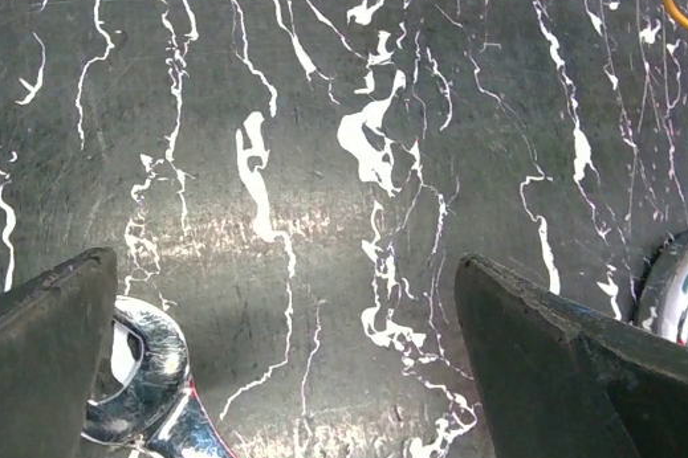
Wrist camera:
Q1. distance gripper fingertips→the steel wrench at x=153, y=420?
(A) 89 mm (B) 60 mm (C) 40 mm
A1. (A)

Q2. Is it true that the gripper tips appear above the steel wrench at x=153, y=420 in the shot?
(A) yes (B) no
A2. (A)

